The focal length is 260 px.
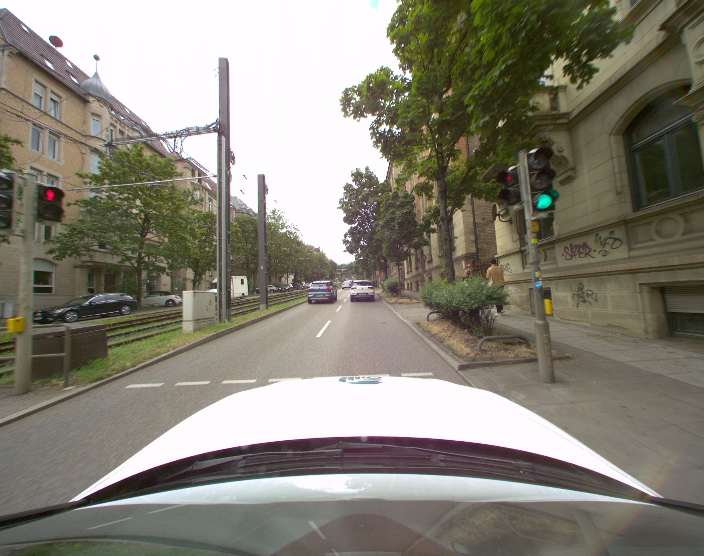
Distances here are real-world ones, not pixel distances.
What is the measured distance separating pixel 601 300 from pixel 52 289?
31852 millimetres

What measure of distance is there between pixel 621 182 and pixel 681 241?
1.67 meters

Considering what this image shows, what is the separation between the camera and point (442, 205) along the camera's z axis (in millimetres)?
6968

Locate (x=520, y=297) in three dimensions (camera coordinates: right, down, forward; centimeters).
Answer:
(544, 71, 877)

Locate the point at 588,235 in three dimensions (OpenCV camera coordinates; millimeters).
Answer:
(5342, -932, 6068)

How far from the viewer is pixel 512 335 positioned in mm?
4509

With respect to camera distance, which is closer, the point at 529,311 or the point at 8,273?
the point at 529,311

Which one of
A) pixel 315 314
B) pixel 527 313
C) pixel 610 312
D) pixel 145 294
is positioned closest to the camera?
pixel 610 312

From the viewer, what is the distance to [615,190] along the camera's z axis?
5418mm

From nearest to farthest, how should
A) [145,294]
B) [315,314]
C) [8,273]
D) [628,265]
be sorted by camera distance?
[628,265] < [315,314] < [8,273] < [145,294]

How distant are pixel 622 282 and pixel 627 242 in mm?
793

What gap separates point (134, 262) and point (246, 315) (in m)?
22.0

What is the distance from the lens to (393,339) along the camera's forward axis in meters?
6.77

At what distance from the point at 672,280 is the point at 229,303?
11.8m

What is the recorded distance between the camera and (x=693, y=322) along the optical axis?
464cm

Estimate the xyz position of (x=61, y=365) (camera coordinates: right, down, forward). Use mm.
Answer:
(-4684, 1393, 4181)

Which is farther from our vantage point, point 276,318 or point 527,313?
point 276,318

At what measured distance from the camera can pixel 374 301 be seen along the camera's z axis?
18.7 meters

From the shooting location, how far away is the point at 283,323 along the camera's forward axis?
9.79m

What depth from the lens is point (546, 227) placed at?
7.89m

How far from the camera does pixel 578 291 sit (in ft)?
21.0

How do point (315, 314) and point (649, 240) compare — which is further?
point (315, 314)

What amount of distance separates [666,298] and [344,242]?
21.8m
